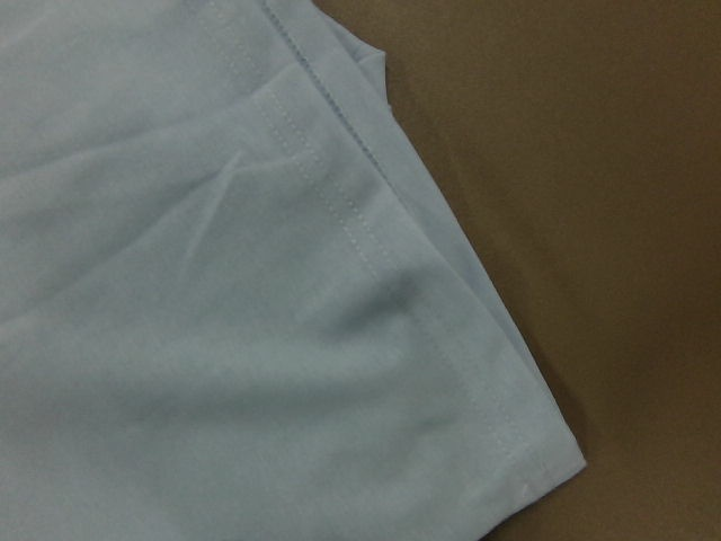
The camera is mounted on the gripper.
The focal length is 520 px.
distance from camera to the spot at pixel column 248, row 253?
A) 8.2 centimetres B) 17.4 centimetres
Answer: B
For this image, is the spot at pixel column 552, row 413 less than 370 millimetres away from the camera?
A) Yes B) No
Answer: A
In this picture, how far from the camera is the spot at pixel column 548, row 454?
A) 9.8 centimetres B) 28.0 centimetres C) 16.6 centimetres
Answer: C
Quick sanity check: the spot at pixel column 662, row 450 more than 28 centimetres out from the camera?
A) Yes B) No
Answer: B
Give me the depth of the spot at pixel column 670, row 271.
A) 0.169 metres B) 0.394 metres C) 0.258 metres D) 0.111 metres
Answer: A
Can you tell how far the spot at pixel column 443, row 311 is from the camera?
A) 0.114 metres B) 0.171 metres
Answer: B
